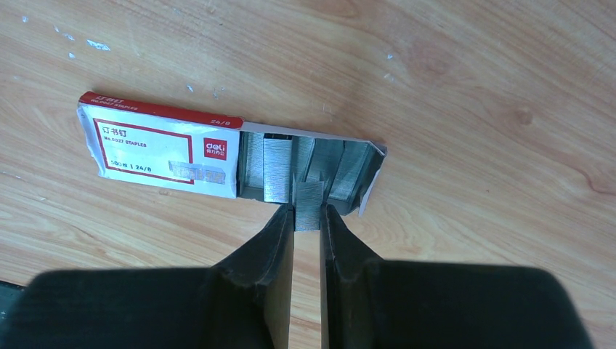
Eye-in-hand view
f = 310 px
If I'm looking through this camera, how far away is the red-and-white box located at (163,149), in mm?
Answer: 137 millimetres
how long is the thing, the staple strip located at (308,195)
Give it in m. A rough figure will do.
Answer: 0.02 metres
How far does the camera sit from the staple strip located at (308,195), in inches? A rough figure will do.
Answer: 5 inches
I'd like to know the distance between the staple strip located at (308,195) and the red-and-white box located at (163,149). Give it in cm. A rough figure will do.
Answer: 7 centimetres
